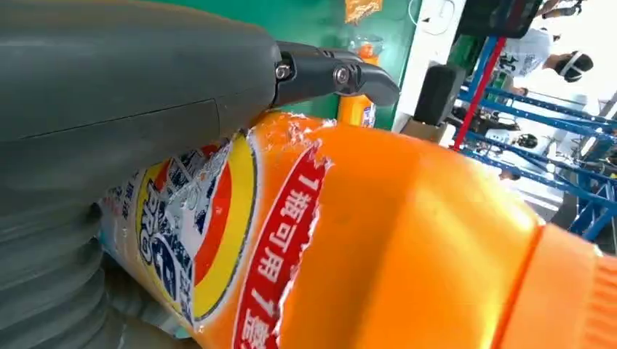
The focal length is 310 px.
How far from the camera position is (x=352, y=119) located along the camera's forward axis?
1.845 ft

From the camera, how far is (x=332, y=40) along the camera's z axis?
489mm
